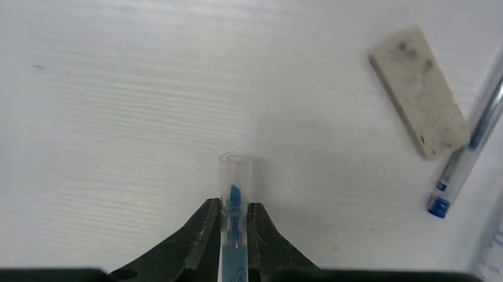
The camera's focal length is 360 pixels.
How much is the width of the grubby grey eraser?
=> ~2.2 cm
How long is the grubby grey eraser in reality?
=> ~5.3 cm
